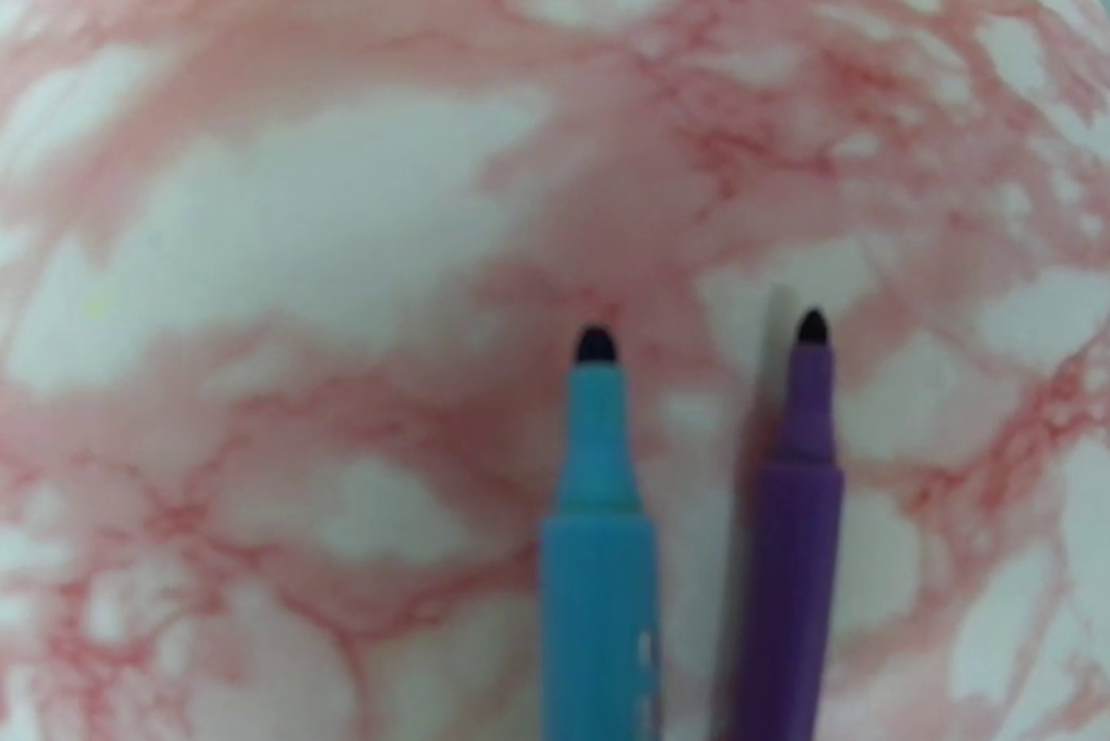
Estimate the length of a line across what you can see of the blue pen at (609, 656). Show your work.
True size: about 1.4 cm
Edge pixels: (541, 657), (660, 656)
Size in pixels = sqrt((660 - 541)^2 + (657 - 656)^2) = 119 px
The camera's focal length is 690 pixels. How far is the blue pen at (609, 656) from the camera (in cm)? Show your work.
Depth = focal length * true size / size in pixels = 690 * 1.4 / 119 = 8.1 cm
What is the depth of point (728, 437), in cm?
11.4
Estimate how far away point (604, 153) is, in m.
0.109
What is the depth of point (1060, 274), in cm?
13.0
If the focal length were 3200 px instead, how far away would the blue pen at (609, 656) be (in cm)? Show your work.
Depth = focal length * true size / size in pixels = 3200 * 1.4 / 119 = 37.6 cm
